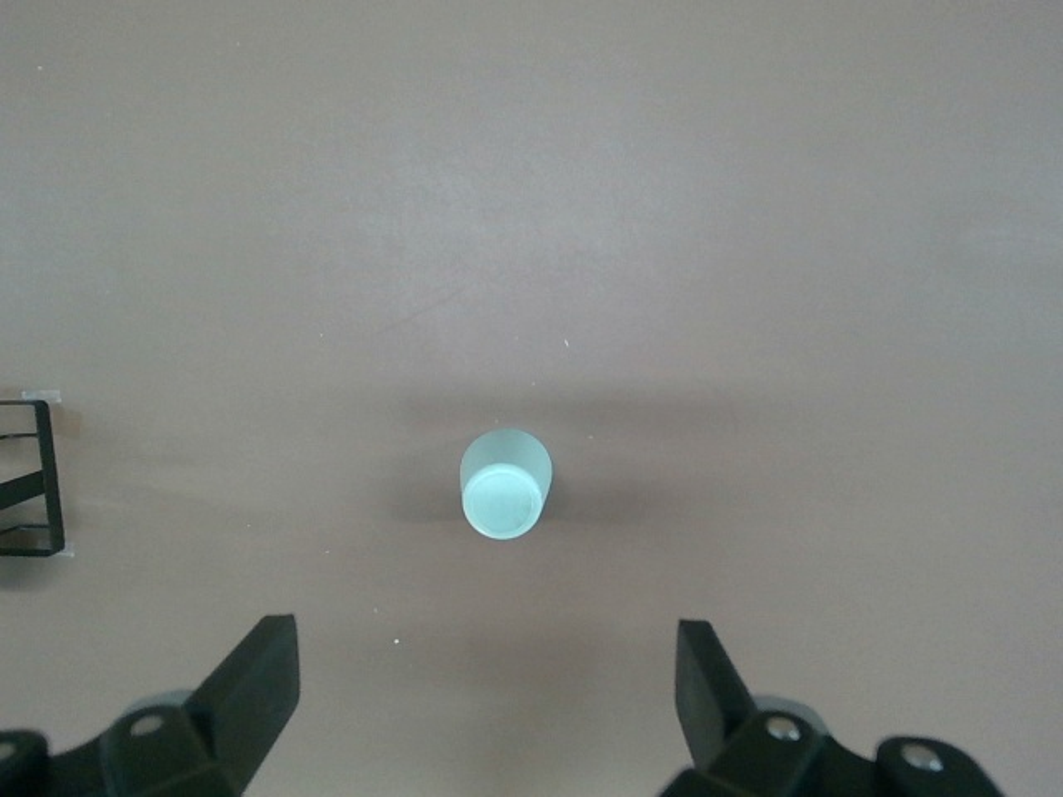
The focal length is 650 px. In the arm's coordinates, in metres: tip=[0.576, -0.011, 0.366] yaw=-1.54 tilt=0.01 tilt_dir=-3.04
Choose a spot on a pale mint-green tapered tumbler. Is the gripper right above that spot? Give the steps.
Pale mint-green tapered tumbler: at (507, 472)
Where the gripper would land: (517, 416)
Error right in the image ≈ -0.006 m
Error up in the image ≈ -0.027 m
Image right, in the arm's axes = (cos(yaw), sin(yaw)) = (cos(-1.54), sin(-1.54)) = (0.031, -1.000)
Image up, in the arm's axes = (-sin(yaw), cos(yaw)) = (1.000, 0.031)
Move = error right * image right + error up * image up = -0.006 * (0.031, -1.000) + (-0.027) * (1.000, 0.031) = (-0.027, 0.005) m
New position = tip + move = (0.576, -0.011) + (-0.027, 0.005) = (0.549, -0.006) m
Distance to move = sqrt((-0.027)^2 + 0.005^2) = 0.027 m
Lined up (within 0.02 m)? 0.027 >= 0.02, so no
